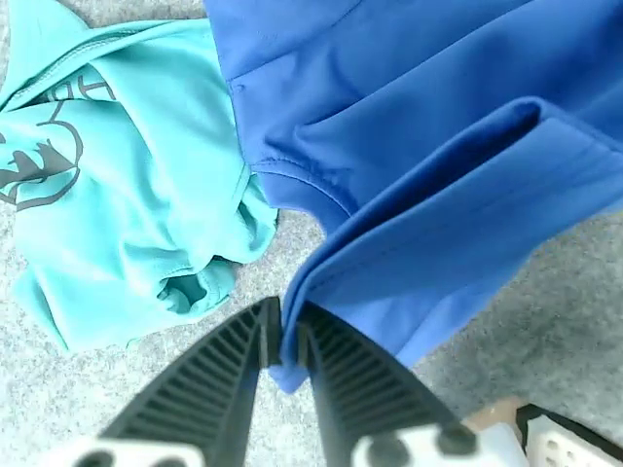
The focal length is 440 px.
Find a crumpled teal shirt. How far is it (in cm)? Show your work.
Pixel: (127, 213)
Edges: (139, 21), (139, 338)
Span in the image = 338 - 21 = 317 px
Physical span: about 17.0 cm
Distance = focal length * physical span / span in the image = 440 * 17.0 / 317 = 23.6 cm
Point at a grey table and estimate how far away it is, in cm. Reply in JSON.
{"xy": [545, 321], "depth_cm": 22.9}
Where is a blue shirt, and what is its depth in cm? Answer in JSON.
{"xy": [420, 147], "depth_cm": 20.2}
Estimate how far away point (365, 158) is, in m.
0.206
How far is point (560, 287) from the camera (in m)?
0.226
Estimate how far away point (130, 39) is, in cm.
21.5
